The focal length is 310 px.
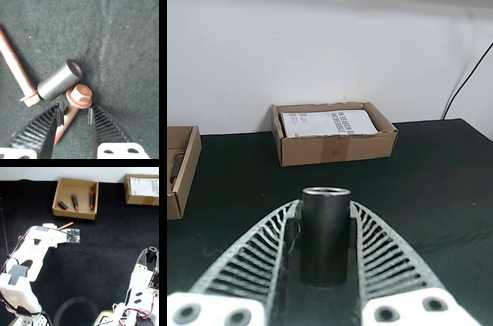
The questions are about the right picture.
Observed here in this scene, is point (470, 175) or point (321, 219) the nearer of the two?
point (321, 219)

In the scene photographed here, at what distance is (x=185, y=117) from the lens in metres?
0.508

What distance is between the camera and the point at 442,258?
1.182 feet

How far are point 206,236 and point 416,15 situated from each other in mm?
455

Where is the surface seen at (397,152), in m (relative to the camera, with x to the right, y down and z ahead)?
(0.117, -0.017, 0.536)

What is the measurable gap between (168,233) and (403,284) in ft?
1.160

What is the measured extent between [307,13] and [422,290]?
461 millimetres

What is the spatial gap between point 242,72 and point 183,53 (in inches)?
3.40

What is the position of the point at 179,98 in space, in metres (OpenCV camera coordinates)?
(-0.236, -0.102, 0.487)

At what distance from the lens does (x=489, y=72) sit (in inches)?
23.71

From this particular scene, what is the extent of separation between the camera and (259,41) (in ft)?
1.532

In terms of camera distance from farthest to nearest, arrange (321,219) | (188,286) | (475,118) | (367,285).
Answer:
(475,118), (188,286), (321,219), (367,285)

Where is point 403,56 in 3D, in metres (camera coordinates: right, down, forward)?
(0.128, -0.188, 0.538)

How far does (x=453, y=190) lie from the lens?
46.4cm

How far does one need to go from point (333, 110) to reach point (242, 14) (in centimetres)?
21.3

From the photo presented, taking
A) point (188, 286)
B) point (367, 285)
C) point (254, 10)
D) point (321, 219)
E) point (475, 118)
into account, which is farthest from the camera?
point (475, 118)

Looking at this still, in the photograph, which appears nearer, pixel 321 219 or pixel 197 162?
pixel 321 219

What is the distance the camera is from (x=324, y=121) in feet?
1.719

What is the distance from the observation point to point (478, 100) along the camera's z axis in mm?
638

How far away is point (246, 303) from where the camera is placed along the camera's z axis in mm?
76

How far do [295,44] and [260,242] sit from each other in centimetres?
43.5

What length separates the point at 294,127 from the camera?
50.0 cm

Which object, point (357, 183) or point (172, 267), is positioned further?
point (357, 183)
